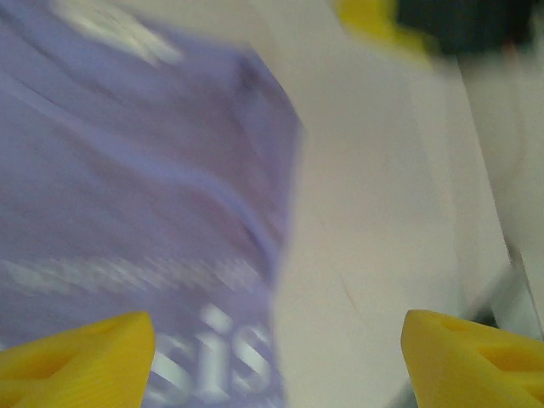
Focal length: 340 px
### If the gripper's fingertips can go 100 mm, is the small white tag at (100,21) too far away to reach in a straight line? Write 1 for yes and 0 for no.
1

### Work out the camera-relative left/right, up/down and forward/back move that takes the lavender cloth at (146,172) to the spot where the small white tag at (100,21) is. Measure in millimetres.
27 mm to the left, 92 mm up, 3 mm back

